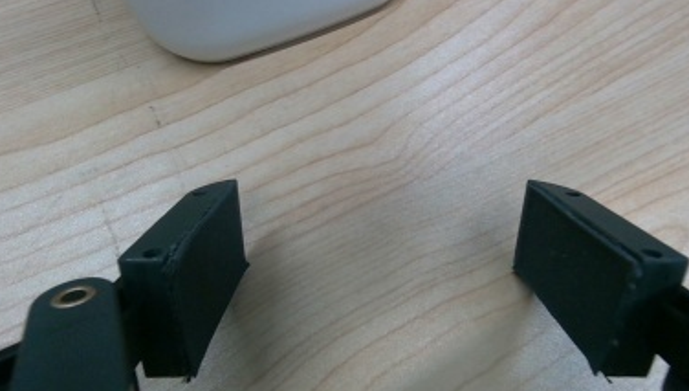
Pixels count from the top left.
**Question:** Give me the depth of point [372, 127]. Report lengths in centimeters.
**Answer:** 12.4 centimeters.

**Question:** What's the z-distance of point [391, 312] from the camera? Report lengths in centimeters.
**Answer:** 9.8 centimeters.

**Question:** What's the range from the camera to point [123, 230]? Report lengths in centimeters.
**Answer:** 10.9 centimeters.

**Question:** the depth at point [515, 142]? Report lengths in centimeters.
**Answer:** 12.2 centimeters.

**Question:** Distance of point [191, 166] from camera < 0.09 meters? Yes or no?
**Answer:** No.

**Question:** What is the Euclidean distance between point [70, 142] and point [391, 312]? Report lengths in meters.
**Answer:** 0.108 meters.

